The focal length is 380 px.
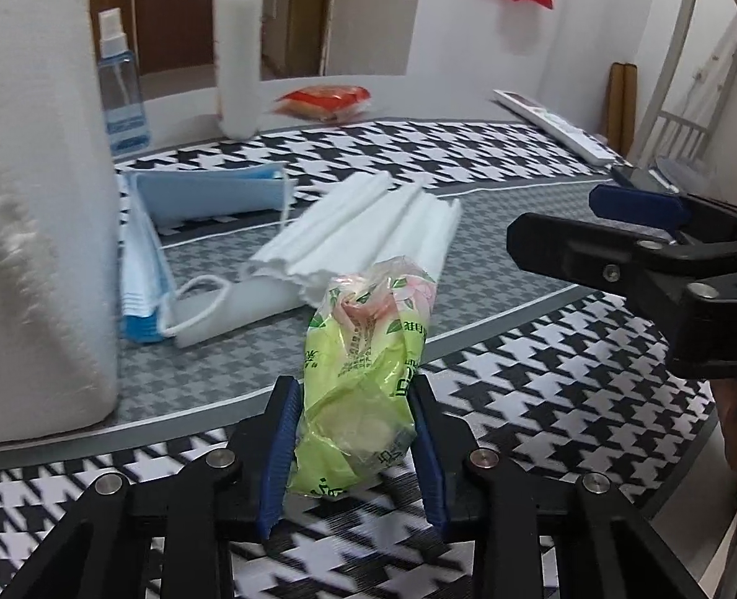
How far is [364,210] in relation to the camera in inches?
8.83

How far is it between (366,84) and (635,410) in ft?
1.46

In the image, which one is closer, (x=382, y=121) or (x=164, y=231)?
(x=164, y=231)

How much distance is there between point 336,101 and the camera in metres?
0.31

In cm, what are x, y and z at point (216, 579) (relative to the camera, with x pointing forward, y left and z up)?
(4.7, 2.4, -4.7)

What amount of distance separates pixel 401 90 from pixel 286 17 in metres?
2.56

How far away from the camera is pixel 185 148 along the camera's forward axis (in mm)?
270

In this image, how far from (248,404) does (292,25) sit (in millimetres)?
2793

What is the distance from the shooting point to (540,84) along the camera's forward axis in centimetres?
146.8

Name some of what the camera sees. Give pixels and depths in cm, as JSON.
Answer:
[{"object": "folded white towel", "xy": [367, 234], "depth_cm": 18.8}, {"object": "houndstooth tablecloth", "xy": [565, 402], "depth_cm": 16.1}, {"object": "red packet", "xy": [323, 101], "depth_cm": 31.5}, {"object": "small spray bottle", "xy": [120, 85], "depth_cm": 22.4}, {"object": "white pump bottle", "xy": [238, 42], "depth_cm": 22.2}, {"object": "green tissue packet", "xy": [364, 383], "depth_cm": 10.0}]

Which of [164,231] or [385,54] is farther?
[385,54]

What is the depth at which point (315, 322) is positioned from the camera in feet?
0.43

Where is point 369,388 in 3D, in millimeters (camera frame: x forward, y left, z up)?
(99, 0, -23)

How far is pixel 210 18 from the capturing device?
2.55m

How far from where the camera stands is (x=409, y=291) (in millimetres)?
130

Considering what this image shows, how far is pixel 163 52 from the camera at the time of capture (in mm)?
2582

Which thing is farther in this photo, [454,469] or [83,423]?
[83,423]

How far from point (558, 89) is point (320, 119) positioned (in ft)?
5.93
